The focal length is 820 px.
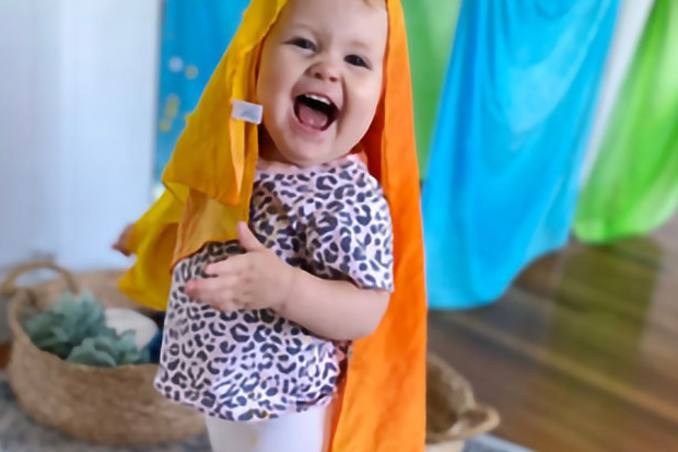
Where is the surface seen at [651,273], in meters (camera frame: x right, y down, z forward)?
(0.91, 0.14, 2.37)

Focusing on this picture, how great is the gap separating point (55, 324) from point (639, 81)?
5.82 feet

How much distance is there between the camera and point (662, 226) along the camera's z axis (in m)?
2.78

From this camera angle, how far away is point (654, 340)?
1951 millimetres

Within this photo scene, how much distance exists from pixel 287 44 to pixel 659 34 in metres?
1.85

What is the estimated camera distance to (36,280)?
5.24 ft

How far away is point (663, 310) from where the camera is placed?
83.7 inches

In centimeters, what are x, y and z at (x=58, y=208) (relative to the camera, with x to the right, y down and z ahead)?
(-53, -3, 156)

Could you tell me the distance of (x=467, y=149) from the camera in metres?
1.63

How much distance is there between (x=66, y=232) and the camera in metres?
1.58

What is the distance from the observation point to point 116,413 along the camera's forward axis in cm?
126

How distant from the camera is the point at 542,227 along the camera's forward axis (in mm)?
2154

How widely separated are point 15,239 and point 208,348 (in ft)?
2.94

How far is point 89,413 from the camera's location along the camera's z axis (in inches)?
49.8

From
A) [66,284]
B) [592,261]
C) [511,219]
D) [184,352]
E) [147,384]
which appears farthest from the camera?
[592,261]

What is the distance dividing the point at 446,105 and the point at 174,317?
872 mm

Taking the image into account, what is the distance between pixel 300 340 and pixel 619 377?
118 centimetres

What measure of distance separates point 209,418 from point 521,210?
1213 millimetres

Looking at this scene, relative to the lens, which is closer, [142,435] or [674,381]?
[142,435]

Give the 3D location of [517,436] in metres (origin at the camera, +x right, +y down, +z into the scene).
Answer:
(0.33, 0.39, 1.50)

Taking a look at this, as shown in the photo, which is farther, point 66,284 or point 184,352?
point 66,284

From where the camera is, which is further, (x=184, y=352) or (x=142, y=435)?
(x=142, y=435)

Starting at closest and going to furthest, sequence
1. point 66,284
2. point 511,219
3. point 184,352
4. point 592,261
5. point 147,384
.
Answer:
point 184,352
point 147,384
point 66,284
point 511,219
point 592,261
